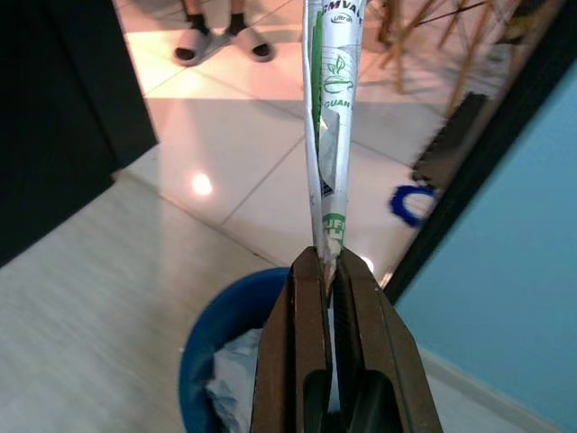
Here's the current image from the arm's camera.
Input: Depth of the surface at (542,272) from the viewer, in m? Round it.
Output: It's 0.43 metres away.
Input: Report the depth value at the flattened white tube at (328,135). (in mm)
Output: Its depth is about 102 millimetres.
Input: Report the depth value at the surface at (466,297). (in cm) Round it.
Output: Estimated at 54 centimetres.
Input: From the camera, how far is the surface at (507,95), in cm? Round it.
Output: The depth is 35 centimetres.
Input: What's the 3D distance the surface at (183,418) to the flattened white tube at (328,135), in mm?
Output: Roughly 442 millimetres.
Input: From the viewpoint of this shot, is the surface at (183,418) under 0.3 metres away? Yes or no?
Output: No.
